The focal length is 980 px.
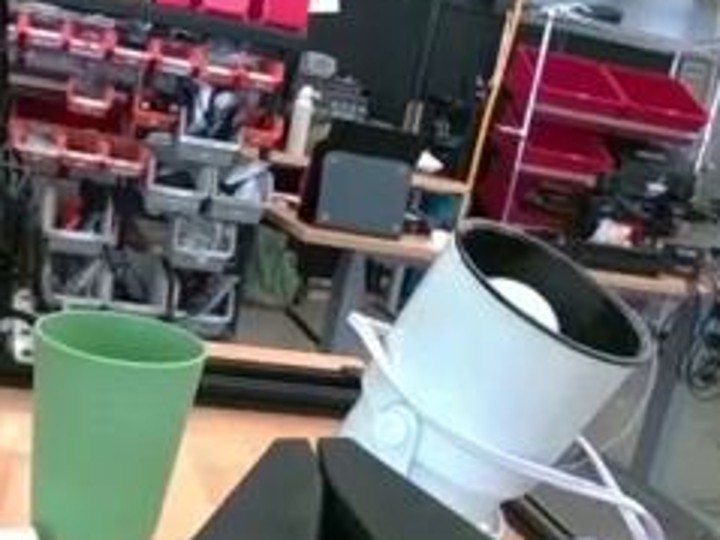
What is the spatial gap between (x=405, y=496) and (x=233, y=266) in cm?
227.0

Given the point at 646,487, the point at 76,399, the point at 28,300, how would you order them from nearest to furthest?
the point at 76,399, the point at 28,300, the point at 646,487

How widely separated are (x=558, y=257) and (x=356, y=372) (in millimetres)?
373

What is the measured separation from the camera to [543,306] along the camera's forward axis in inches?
19.30

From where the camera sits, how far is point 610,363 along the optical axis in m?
0.45

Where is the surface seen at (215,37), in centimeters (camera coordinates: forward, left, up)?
(221.9, 33.2, 52.3)

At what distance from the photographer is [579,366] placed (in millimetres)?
441

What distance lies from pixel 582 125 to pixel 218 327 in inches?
115.54

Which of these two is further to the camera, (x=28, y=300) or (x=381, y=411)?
(x=28, y=300)

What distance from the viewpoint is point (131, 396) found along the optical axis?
43.4 cm

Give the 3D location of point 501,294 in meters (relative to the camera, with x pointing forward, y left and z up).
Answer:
(0.444, -0.060, -0.011)

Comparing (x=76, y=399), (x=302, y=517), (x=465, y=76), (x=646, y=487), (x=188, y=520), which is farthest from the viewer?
(x=465, y=76)

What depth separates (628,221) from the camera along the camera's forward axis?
3.04 metres

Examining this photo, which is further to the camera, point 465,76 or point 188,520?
point 465,76

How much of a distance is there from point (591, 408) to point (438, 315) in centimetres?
8.1

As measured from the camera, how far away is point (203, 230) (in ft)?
7.45

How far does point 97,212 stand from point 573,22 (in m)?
3.69

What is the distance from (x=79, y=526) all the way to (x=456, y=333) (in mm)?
200

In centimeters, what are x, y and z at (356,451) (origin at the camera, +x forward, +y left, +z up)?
(10.3, 0.1, -1.9)

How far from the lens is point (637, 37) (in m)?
5.36

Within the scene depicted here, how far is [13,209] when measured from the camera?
0.66 meters

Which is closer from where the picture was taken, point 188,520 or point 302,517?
point 302,517

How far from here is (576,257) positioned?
2714 millimetres
